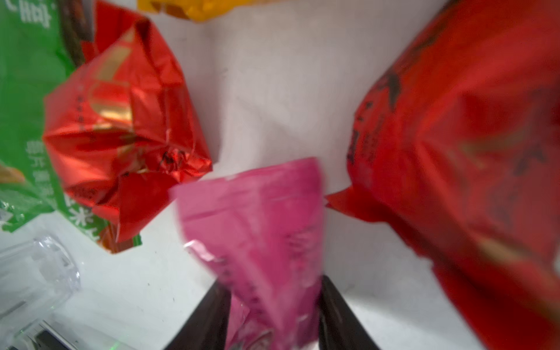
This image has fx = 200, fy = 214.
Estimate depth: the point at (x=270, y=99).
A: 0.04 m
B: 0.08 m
B
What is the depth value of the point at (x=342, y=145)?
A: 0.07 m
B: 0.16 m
A
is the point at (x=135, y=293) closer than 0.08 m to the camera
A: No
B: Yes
A
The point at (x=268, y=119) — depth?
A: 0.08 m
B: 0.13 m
A
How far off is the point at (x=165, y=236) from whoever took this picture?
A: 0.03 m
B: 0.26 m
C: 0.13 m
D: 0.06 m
C
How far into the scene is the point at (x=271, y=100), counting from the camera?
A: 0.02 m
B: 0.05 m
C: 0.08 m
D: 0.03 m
C
